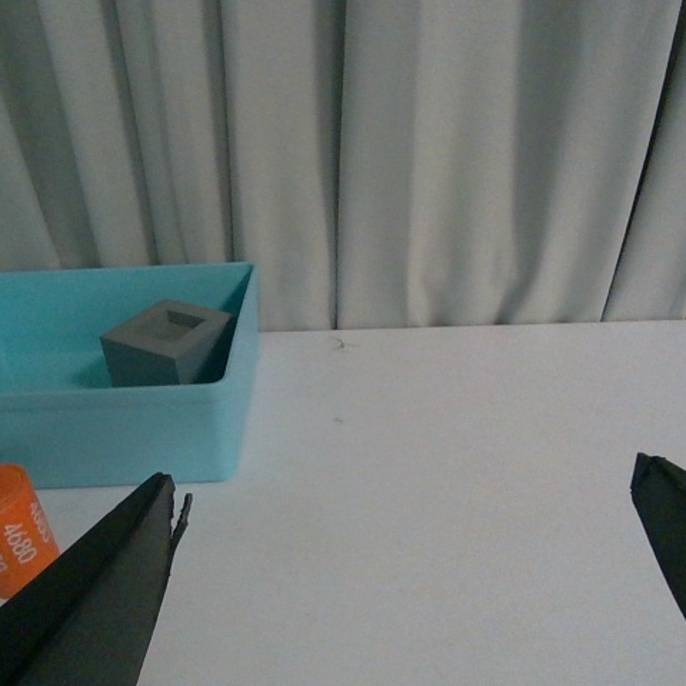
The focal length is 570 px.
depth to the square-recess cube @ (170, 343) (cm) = 50.1
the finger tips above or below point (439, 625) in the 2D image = above
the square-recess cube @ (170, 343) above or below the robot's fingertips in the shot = above
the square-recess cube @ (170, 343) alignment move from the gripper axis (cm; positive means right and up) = (-15.5, -17.7)
